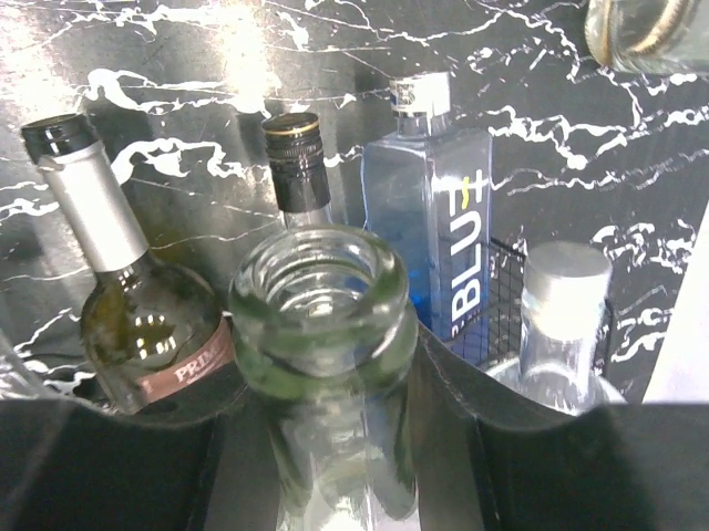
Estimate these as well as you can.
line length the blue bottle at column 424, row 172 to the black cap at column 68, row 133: 6.6 inches
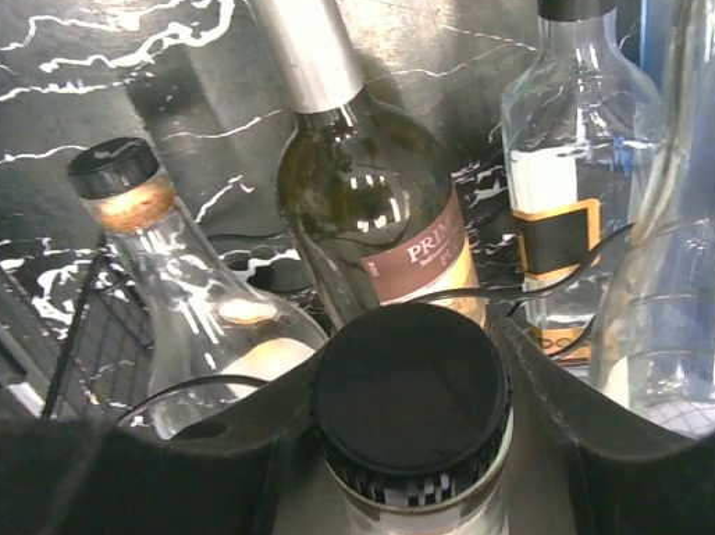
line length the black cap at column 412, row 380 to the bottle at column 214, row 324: 7.0 inches
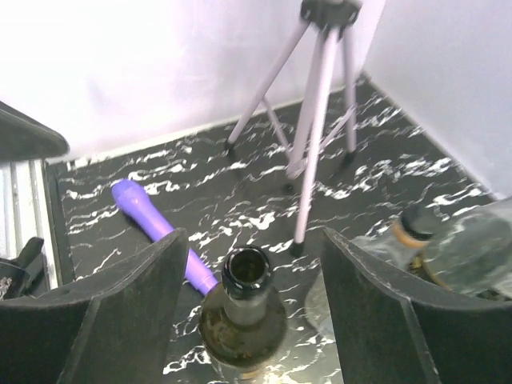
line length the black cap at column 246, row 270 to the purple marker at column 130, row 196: 14.4 inches
